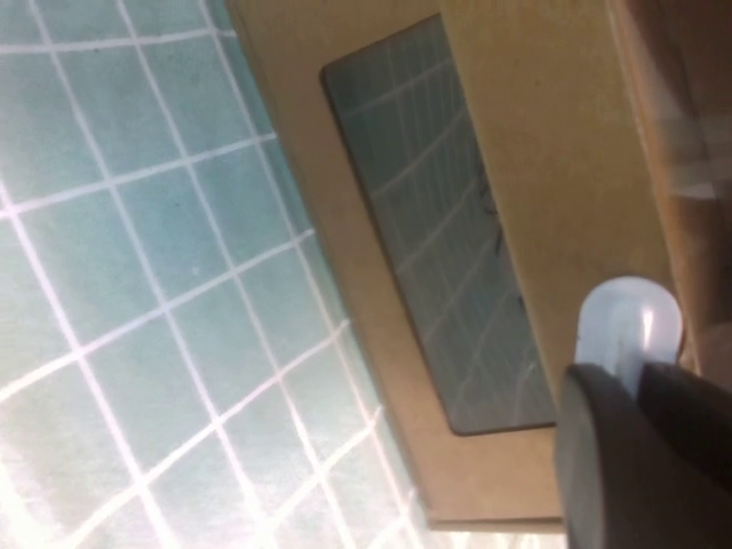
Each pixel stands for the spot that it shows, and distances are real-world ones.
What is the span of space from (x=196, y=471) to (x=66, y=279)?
0.084 m

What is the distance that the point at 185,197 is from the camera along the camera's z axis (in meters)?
0.279

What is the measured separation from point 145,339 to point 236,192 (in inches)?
3.28

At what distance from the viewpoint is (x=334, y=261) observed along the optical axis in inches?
13.26

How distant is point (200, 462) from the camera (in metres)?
0.258

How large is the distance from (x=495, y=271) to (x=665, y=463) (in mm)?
218

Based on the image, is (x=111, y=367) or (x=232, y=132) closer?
(x=111, y=367)

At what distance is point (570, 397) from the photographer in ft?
0.337

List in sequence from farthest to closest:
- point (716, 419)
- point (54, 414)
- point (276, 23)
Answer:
point (276, 23) > point (54, 414) > point (716, 419)

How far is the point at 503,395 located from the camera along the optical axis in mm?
313

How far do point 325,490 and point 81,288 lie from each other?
141 mm

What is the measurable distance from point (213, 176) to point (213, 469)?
120 millimetres

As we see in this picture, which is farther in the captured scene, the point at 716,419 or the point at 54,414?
the point at 54,414

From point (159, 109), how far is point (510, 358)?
181 millimetres

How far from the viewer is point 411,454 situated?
35.6cm

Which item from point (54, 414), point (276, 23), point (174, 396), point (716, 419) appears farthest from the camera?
point (276, 23)

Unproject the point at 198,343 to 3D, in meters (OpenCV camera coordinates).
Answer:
(-0.062, 0.024, 0.269)

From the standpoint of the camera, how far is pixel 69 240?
23.4 cm

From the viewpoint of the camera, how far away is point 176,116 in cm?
28.4

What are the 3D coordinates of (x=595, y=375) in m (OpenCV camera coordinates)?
(0.036, 0.014, 0.106)

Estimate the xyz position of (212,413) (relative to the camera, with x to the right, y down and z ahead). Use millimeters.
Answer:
(-56, 51, 267)

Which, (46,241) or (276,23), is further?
(276,23)

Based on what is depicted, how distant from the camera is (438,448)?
0.345m
